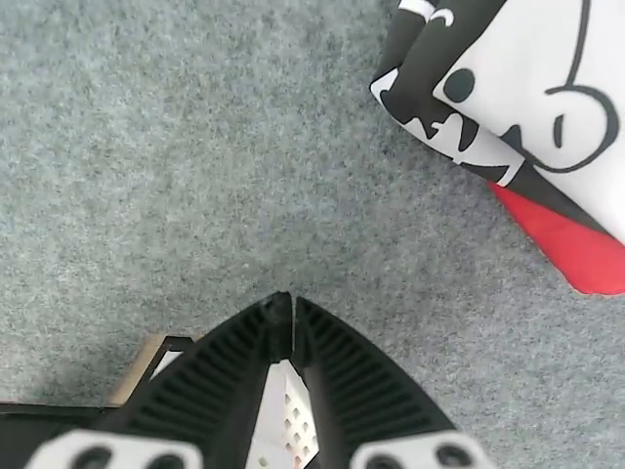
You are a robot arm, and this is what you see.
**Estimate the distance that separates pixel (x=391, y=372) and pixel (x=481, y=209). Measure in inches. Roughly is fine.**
Taking depth into account, pixel (x=391, y=372) and pixel (x=481, y=209) are 5 inches apart.

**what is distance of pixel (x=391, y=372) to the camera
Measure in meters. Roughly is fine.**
Pixel (x=391, y=372) appears at a camera distance of 0.10 meters.

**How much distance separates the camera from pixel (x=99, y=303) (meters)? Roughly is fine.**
In camera coordinates, pixel (x=99, y=303) has a depth of 0.23 meters.

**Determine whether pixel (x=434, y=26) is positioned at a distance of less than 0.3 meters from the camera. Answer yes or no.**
yes

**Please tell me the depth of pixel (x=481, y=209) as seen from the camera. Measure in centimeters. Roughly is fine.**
Measured from the camera, pixel (x=481, y=209) is 21 centimeters away.

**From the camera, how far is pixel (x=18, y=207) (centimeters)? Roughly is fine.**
From the viewpoint of this photo, pixel (x=18, y=207) is 21 centimeters away.

